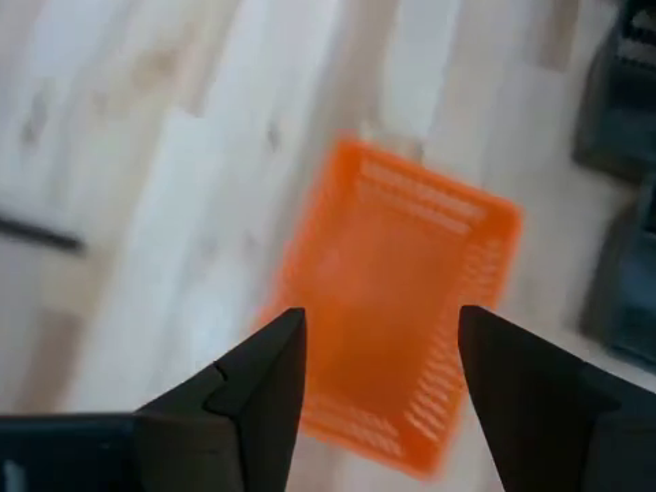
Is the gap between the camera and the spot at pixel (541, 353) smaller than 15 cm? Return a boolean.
True

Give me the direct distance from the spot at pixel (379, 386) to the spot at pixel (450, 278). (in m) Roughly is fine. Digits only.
0.08

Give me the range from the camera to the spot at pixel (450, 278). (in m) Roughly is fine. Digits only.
0.29

